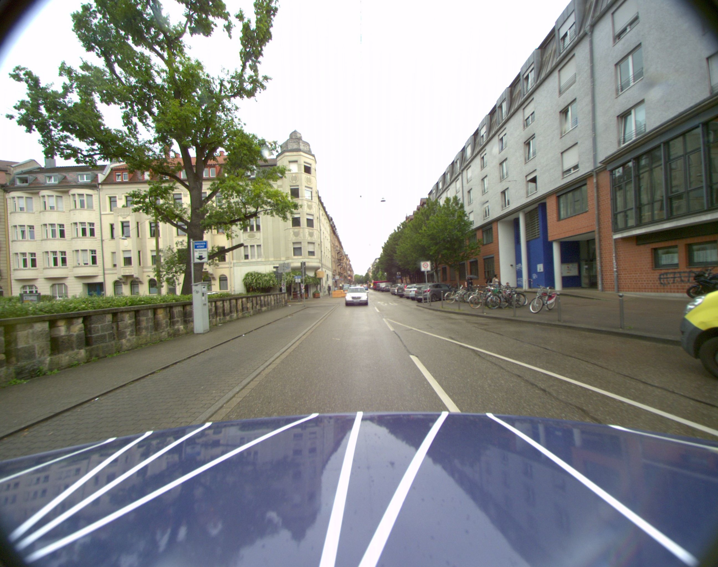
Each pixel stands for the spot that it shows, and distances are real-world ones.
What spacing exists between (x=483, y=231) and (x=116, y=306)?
3034cm

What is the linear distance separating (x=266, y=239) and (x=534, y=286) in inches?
1165

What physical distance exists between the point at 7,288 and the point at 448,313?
5292 centimetres

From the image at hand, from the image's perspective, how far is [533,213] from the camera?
854 inches

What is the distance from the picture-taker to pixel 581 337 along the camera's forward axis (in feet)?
23.9

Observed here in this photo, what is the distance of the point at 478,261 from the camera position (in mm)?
29942

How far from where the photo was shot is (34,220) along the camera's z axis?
32155mm

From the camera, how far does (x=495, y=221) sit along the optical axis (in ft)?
83.4

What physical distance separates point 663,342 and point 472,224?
20.8m

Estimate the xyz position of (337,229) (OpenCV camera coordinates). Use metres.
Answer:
(-6.31, -15.46, 68.91)

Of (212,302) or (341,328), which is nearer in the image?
(341,328)

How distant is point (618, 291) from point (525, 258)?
8.46 metres

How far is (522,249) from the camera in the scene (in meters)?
21.8

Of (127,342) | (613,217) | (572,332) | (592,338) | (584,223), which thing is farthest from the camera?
(584,223)

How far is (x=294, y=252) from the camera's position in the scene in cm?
3180

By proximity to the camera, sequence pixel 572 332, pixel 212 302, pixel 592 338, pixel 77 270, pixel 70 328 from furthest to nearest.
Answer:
1. pixel 77 270
2. pixel 212 302
3. pixel 572 332
4. pixel 592 338
5. pixel 70 328

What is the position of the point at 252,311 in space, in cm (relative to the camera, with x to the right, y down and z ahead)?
(-596, 136, 1394)

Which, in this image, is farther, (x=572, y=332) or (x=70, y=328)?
(x=572, y=332)

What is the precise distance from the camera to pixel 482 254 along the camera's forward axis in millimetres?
28635

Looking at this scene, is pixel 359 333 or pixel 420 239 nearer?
pixel 359 333

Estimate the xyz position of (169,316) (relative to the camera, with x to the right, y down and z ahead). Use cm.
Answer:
(-594, 95, 785)

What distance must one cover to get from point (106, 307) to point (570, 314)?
15439 millimetres

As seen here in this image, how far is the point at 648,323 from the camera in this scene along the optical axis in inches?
301
